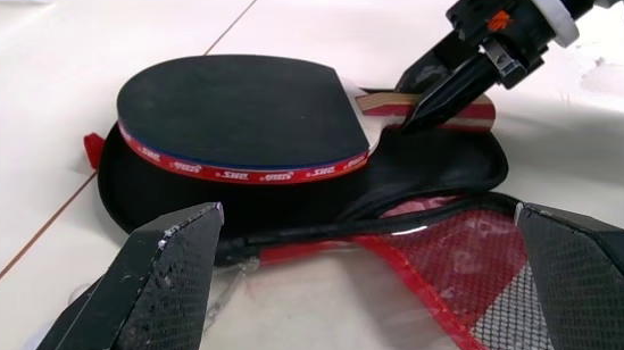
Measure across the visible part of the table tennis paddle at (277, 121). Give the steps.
Actual size ≈ 15.4 cm
Edges: (118, 109), (382, 129)
Size in pixels = √((382 - 118)² + (129 - 109)²) = 265 px
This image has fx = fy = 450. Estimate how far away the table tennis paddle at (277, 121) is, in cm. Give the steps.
Distance from the camera = focal length · actual size / size in pixels = 450 · 15.4 / 265 = 26.2 cm
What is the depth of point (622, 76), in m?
0.42
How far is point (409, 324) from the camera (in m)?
0.23
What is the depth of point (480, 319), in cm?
22.7
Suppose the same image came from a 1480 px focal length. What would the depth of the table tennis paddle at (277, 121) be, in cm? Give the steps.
Distance from the camera = focal length · actual size / size in pixels = 1480 · 15.4 / 265 = 86.0 cm
